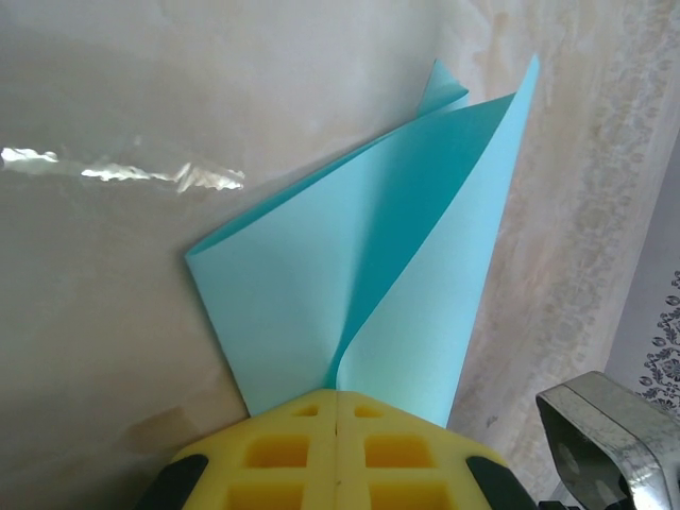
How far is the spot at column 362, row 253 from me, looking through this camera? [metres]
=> The spot at column 362, row 253 sits about 0.082 m away.
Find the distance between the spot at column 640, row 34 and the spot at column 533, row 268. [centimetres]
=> It's about 15.0 cm.
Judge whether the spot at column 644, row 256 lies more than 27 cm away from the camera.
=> yep
